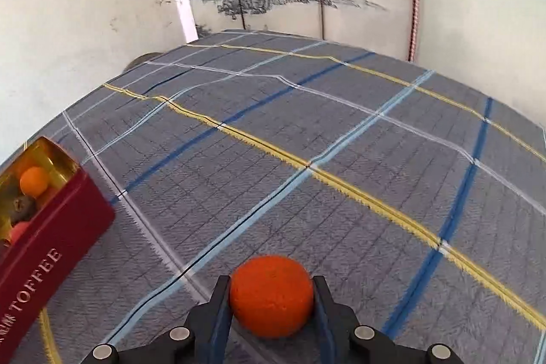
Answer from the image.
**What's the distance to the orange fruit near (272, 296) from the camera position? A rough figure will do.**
Roughly 0.10 meters from the viewpoint.

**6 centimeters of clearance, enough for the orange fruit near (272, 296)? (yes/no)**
yes

